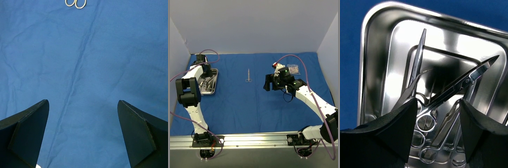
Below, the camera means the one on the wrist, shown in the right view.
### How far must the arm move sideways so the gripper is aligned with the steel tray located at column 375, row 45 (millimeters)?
Left: 65 millimeters.

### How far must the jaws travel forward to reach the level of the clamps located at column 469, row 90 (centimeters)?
2.5 centimeters.

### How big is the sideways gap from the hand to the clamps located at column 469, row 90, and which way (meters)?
Right: 0.039 meters.

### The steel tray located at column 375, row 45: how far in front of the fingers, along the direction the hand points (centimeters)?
3.9 centimeters.

